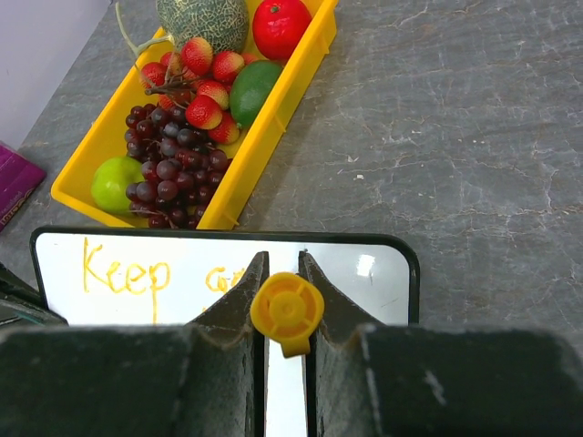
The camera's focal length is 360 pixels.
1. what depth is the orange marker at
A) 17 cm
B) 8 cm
B) 8 cm
